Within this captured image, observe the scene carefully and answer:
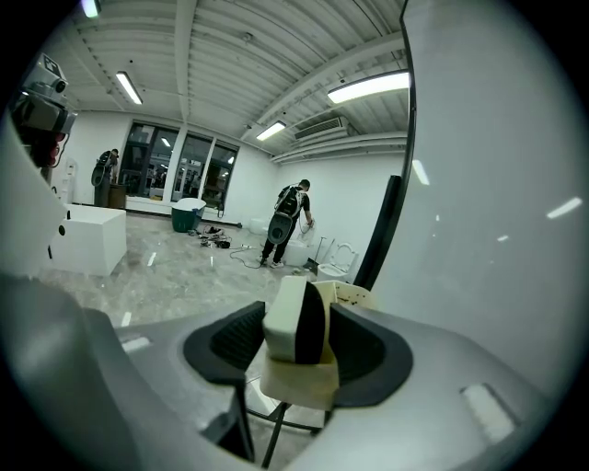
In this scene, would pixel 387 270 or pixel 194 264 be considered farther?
pixel 194 264

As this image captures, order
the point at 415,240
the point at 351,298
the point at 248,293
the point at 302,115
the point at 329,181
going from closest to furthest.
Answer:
the point at 415,240 → the point at 351,298 → the point at 248,293 → the point at 302,115 → the point at 329,181

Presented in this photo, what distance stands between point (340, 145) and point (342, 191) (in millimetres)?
938

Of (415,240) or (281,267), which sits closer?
(415,240)

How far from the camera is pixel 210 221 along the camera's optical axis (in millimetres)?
4017

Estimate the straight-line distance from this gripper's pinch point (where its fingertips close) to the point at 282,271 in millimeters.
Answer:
2323

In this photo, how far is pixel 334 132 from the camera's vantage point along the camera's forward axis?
2.26 meters

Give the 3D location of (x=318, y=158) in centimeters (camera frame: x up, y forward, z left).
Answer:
(195.1, 326.4, -59.3)

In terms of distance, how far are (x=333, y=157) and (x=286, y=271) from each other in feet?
8.90

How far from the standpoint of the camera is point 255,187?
4.53m

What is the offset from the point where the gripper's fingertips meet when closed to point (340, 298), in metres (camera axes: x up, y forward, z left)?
(-0.025, 0.052, -0.063)

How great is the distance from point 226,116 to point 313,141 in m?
2.24

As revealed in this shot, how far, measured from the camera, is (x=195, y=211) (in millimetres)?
2690

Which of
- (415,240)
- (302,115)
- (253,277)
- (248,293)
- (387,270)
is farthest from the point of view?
(302,115)

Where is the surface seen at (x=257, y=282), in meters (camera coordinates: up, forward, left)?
(-0.653, 1.804, 0.523)

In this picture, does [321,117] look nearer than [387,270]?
No

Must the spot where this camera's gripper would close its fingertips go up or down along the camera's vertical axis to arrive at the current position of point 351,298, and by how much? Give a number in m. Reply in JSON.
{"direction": "down", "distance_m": 0.025}

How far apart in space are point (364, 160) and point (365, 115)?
85.2 centimetres

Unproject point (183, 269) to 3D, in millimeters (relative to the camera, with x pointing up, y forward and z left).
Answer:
(-449, 1515, 1475)

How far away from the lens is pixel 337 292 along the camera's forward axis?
0.530 ft

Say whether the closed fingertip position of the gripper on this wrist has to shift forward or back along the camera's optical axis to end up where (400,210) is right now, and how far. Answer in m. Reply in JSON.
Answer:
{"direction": "forward", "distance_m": 0.034}

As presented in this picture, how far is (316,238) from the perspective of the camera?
10.257ft

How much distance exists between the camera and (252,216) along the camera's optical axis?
477.0cm

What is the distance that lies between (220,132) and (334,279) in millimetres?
4833

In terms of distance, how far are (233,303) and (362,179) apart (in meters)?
2.85

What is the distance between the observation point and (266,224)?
14.242 feet

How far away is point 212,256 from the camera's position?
2.11 metres
